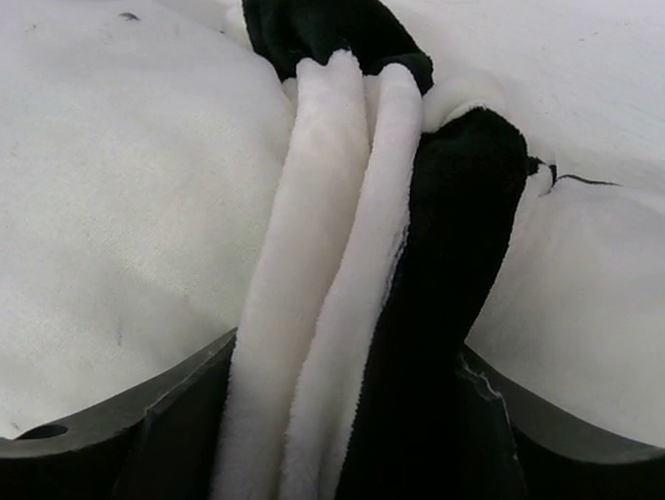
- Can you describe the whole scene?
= Soft, fuzzy fabric in black and white is bunched into long folds running up the middle of the view. Dark gripper jaws sit on either side of it at the bottom. The surroundings are mostly white, with a few small dark marks.
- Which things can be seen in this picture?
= Soft black and white fabric, two dark gripper jaws and a pale background are in view.
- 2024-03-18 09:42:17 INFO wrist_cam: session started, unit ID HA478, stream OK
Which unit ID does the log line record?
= The log line records the unit ID HA478.
- Work out which of the point near 348,353 and point 647,294 is closer to the camera.
= point near 348,353
- Q: distance between point 315,463 and point 189,105? (Unit: cm)
= 12.6
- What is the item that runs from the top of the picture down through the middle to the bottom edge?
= Folded black and white fabric
